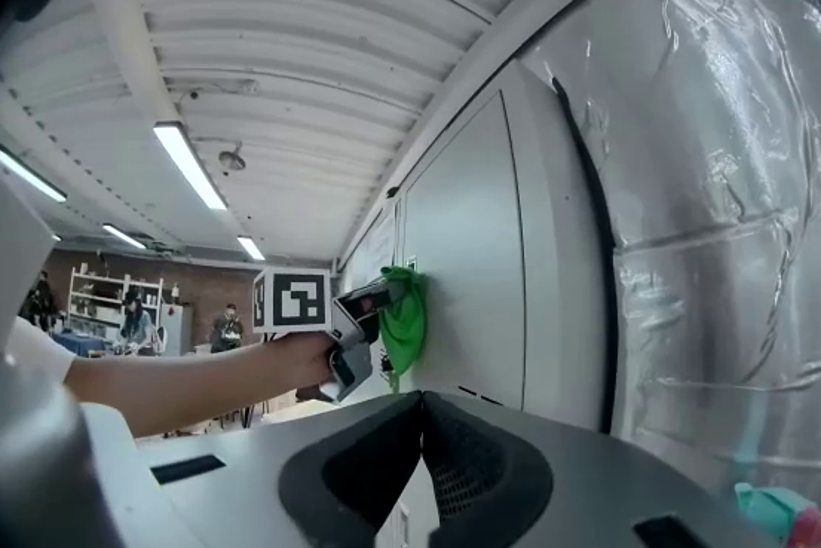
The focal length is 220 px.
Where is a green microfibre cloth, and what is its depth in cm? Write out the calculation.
Position in the image: (401, 320)
Opposite edges: (380, 329), (425, 329)
Size in pixels = 425 - 380 = 45 px
True size ≈ 6.4 cm
Depth = focal length × true size / size in pixels = 220 × 6.4 / 45 = 31.3 cm
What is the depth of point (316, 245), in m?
3.995
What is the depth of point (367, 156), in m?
1.750
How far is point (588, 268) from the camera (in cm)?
16.2
